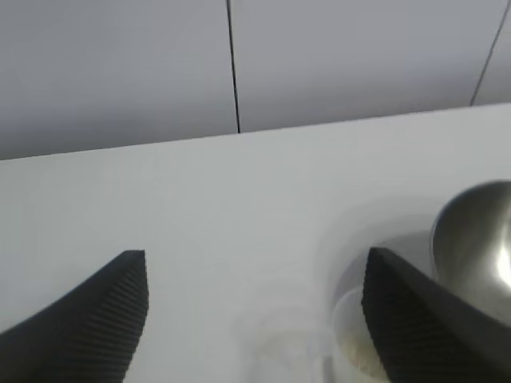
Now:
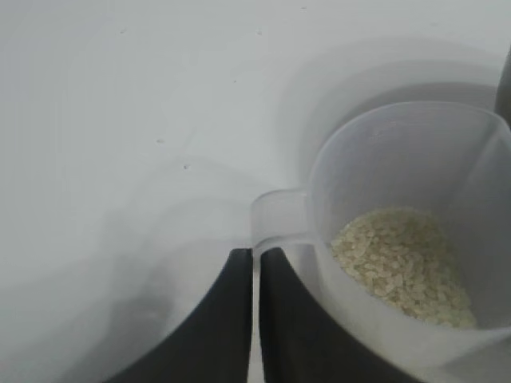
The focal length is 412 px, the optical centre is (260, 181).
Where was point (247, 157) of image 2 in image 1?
[293, 284]
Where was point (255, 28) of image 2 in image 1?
[308, 192]
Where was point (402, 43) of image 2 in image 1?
[403, 204]
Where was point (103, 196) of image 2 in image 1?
[215, 303]
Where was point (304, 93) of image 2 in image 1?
[333, 241]
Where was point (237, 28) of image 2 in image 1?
[296, 192]
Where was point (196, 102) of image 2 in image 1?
[268, 245]
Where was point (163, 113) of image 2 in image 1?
[248, 252]
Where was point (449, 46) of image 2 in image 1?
[437, 207]
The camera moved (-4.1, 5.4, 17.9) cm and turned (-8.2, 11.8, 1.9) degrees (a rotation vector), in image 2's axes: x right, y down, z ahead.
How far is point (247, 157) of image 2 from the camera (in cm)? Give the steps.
Same point in image 1: (293, 284)
Lens distortion: small
Corrected for the turn = (293, 284) rotated by (8.2, -11.8, -1.9) degrees = (210, 223)
Parallax in y = 223 − 157 = 66 px
Pixels from centre = 223 − 181 = 42 px
Depth = (focal length × move down − pixels from centre × move ahead) / parallax = (412 × 5.4 − 42 × 17.9) / 66 = (2224.8 − 751.8) / 66 = 1473 / 66 = 22.3 cm
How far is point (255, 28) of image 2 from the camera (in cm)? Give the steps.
Same point in image 1: (308, 192)
Lens distortion: small
Corrected for the turn = (308, 192) rotated by (8.2, -11.8, -1.9) degrees = (222, 132)
Parallax in y = 132 − 28 = 104 px
Pixels from centre = 132 − 181 = -49 px
Depth = (focal length × move down − pixels from centre × move ahead) / parallax = (412 × 5.4 − (-49) × 17.9) / 104 = (2224.8 − (-877.1)) / 104 = 3101.9 / 104 = 29.8 cm
